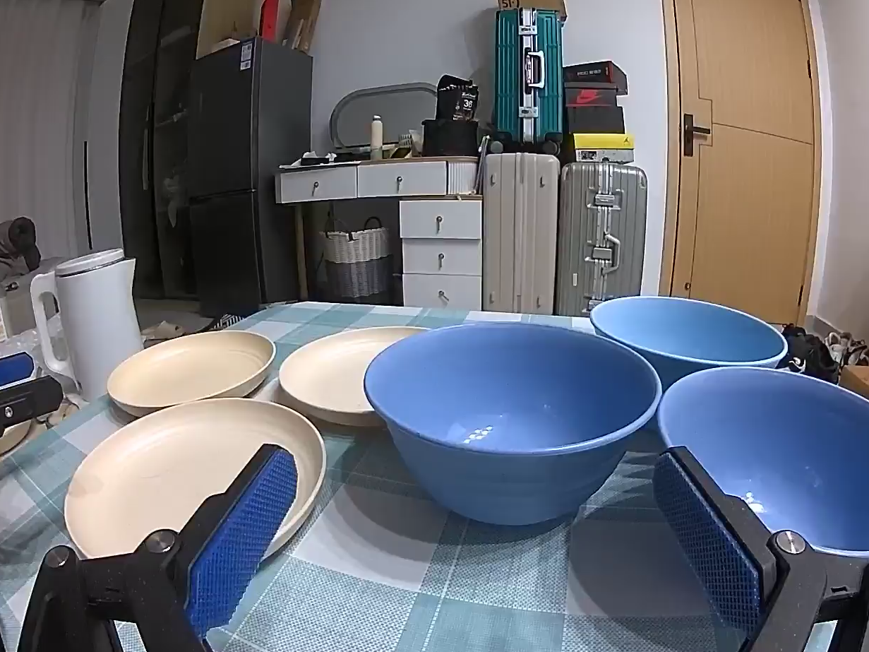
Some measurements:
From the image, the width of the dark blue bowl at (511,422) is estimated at 5.2 inches.
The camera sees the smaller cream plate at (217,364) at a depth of 18.6 inches.
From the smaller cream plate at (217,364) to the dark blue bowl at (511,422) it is 14.9 inches.
